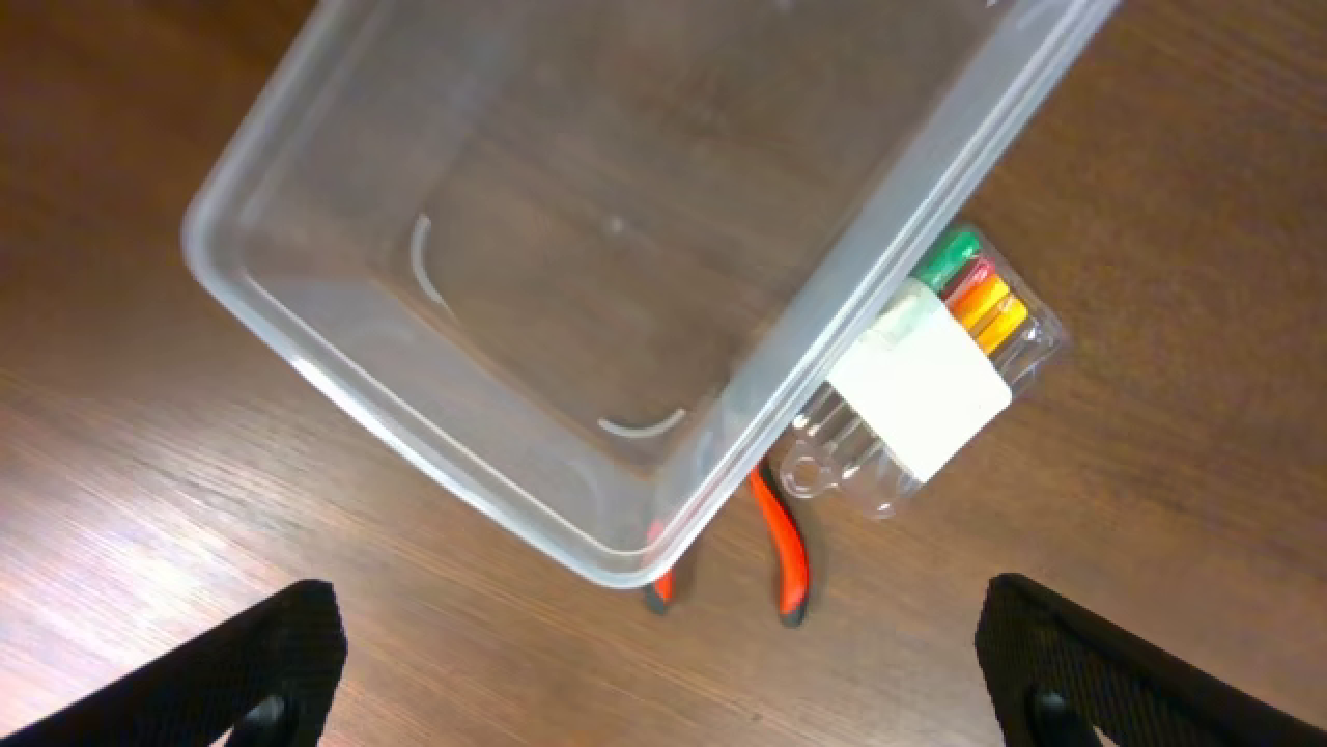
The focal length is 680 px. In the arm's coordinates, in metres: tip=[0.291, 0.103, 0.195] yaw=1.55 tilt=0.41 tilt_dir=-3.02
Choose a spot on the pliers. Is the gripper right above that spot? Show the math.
Pliers: at (791, 548)
Where the gripper would land: (691, 425)
Gap right in the picture ≈ 0.044 m
Gap up in the picture ≈ -0.051 m
Picture right, in the arm's axes = (cos(yaw), sin(yaw)) = (cos(1.55), sin(1.55)) = (0.021, 1.000)
Picture up, in the arm's axes = (-sin(yaw), cos(yaw)) = (-1.000, 0.021)
Move = gap right × picture right + gap up × picture up = 0.044 × (0.021, 1.000) + (-0.051) × (-1.000, 0.021) = (0.052, 0.043) m
Target = tip + move = (0.291, 0.103) + (0.052, 0.043) = (0.343, 0.146) m
Distance to move = √(0.052² + 0.043²) = 0.067 m
Lined up (within 0.02 m)? 0.067 ≥ 0.02, so no
